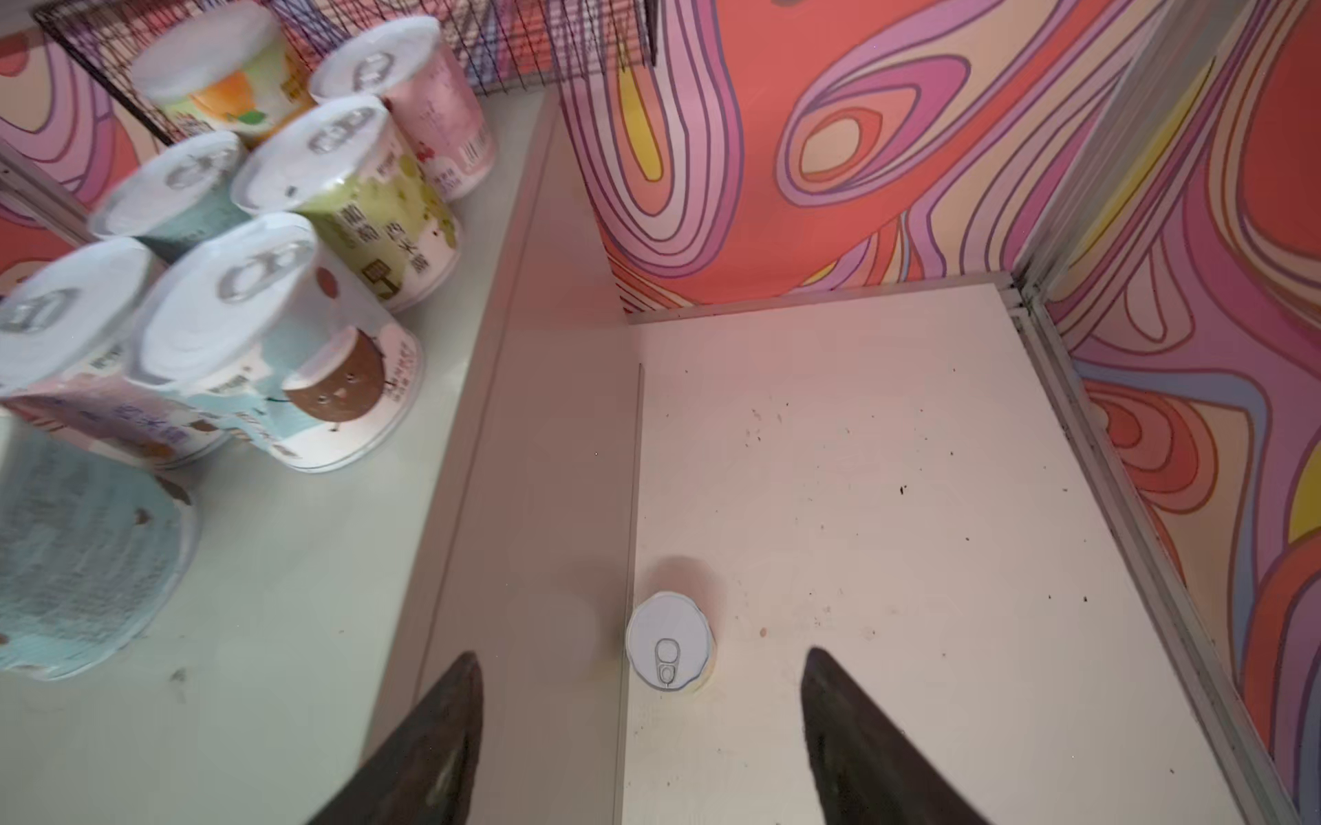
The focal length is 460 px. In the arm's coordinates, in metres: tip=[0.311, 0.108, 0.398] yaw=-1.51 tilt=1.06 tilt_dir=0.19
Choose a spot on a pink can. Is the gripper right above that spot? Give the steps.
Pink can: pixel (396, 64)
Where the gripper would land: (725, 717)
Error right in the image ~ -0.114 m
Error up in the image ~ 0.256 m
Image right, in the arm's axes = (cos(yaw), sin(yaw)) = (cos(-1.51), sin(-1.51)) = (0.061, -0.998)
Image up, in the arm's axes = (-sin(yaw), cos(yaw)) = (0.998, 0.061)
Move = error right * image right + error up * image up = -0.114 * (0.061, -0.998) + 0.256 * (0.998, 0.061) = (0.249, 0.129) m
Goal = tip + move = (0.311, 0.108) + (0.249, 0.129) = (0.560, 0.237) m
Distance to move = sqrt(0.249**2 + 0.129**2) = 0.280 m
Lined up (within 0.02 m)? 0.280 >= 0.02, so no
